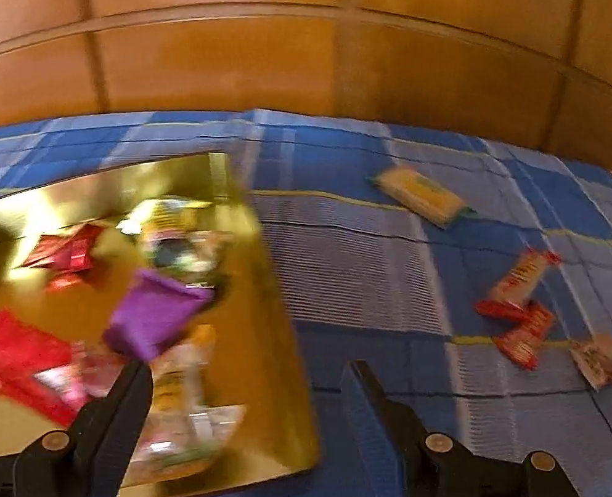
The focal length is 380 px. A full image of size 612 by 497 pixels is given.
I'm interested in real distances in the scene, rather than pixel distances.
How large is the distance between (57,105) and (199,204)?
1.475 ft

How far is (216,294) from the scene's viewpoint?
0.27m

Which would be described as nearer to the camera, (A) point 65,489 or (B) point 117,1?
(A) point 65,489

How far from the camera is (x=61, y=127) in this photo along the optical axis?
1.581 ft

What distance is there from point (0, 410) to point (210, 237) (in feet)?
0.66

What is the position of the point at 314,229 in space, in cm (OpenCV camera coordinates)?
(0.7, -1.7, 33.3)

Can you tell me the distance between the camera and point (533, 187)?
1.492 feet

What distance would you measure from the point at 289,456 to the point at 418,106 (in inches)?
20.80

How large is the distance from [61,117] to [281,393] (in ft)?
1.90

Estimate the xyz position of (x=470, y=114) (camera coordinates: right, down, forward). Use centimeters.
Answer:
(27.6, -21.8, 55.2)

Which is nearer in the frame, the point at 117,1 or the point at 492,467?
the point at 492,467

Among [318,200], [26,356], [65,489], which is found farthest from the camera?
[318,200]

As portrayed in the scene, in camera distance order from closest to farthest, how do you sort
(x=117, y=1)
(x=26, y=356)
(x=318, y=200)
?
(x=26, y=356) → (x=318, y=200) → (x=117, y=1)

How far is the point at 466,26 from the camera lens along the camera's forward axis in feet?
1.49

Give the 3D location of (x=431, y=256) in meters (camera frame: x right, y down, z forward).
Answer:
(0.113, 0.006, 0.327)

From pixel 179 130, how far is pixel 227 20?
179 mm

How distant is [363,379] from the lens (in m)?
0.10

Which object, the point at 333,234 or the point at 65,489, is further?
the point at 333,234

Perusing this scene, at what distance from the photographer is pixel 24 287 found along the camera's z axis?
25.4cm

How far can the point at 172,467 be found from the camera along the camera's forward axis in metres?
0.14

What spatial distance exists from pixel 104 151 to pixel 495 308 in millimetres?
465

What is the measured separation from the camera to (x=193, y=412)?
0.507ft

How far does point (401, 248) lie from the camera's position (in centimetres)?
33.0
